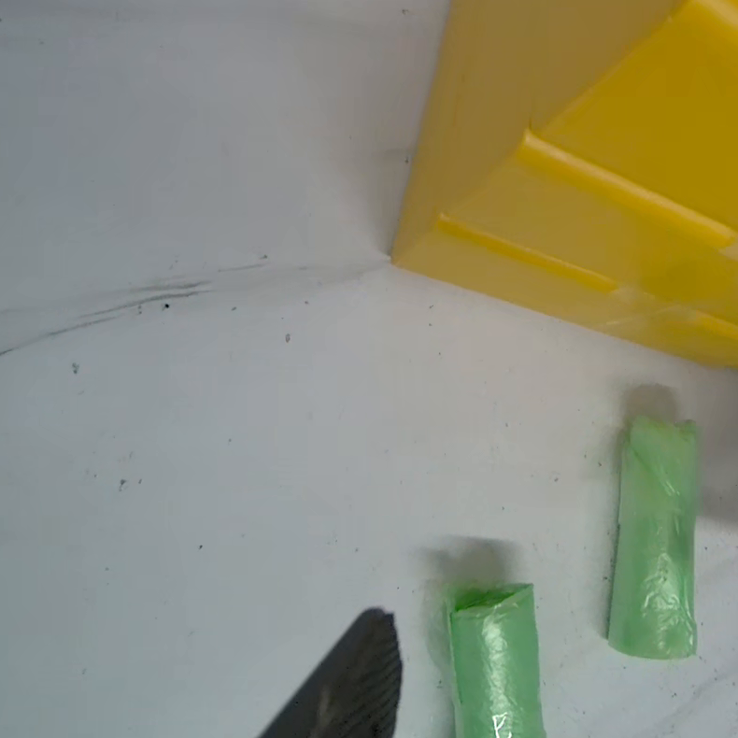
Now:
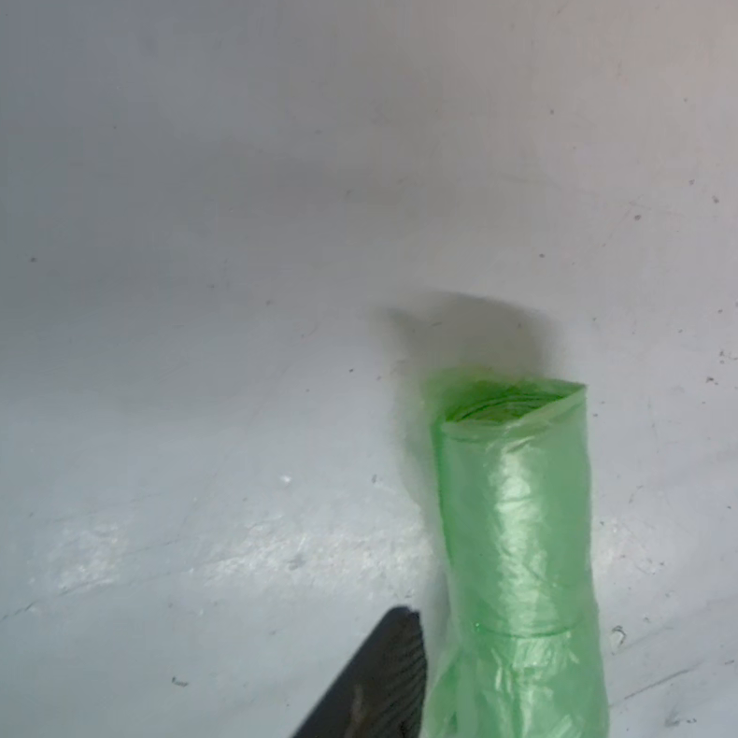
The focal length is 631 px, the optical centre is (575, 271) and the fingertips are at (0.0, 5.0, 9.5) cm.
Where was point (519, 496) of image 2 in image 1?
[501, 650]
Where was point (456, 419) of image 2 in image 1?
[462, 609]
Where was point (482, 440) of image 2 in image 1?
[481, 616]
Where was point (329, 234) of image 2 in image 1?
[389, 507]
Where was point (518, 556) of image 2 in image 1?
[501, 688]
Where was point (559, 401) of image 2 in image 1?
[518, 592]
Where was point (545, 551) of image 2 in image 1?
[515, 685]
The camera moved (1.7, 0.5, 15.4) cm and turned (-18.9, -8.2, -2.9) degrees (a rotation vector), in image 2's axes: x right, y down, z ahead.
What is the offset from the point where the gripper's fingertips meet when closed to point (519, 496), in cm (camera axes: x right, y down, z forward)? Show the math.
Same point in image 1: (501, 650)
Lens distortion: small, but non-square pixels can throw off triangulation
Estimated depth ≈ 14.7 cm
Right of the camera ≈ -1.3 cm
Down from the camera ≈ 4.9 cm
From the fingertips = (right, down, depth) - fingertips = (-1.3, 4.9, 14.7) - (0.0, 5.0, 9.5) = (-1.3, -0.1, 5.2) cm
Between the fingers? no
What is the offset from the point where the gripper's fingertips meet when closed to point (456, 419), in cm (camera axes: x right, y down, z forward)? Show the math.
Same point in image 1: (462, 609)
Lens distortion: small
Without the rotation = (462, 609) rotated by (18.9, 8.2, 2.9) degrees = (551, 368)
Disparity in x = 551 - 456 = 95 px
Pixels from centre = 551 - 575 = -24 px
Depth = (focal length * move right - pixels from centre * move ahead) / disparity = (631 * 1.7 - (-24) * 15.4) / 95 = (1072.7 - (-369.6)) / 95 = 1442.3 / 95 = 15.2 cm
Right of the camera ≈ -2.9 cm
Down from the camera ≈ 3.4 cm
From the fingertips = (right, down, depth) - fingertips = (-2.9, 3.4, 15.2) - (0.0, 5.0, 9.5) = (-2.9, -1.6, 5.7) cm
Between the fingers? no
